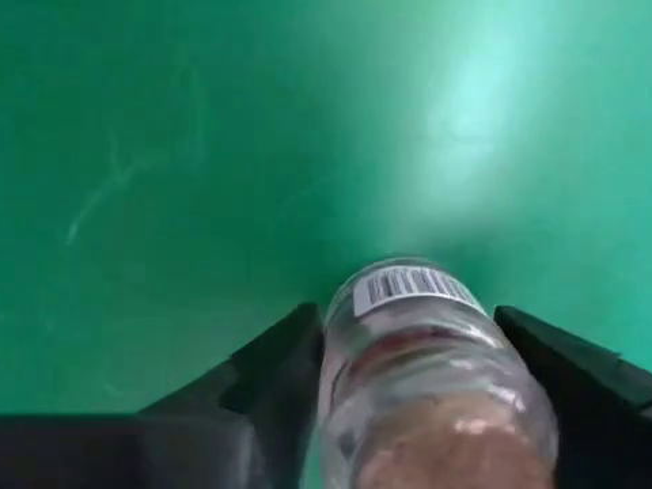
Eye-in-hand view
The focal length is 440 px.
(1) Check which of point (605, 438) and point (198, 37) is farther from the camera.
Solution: point (198, 37)
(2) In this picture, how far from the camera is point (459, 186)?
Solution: approximately 11.4 centimetres
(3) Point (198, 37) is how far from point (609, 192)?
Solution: approximately 11.3 centimetres
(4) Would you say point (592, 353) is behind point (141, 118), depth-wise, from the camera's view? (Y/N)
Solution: N
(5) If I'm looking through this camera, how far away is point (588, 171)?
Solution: approximately 11.2 centimetres
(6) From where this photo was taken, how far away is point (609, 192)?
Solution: approximately 11.3 centimetres
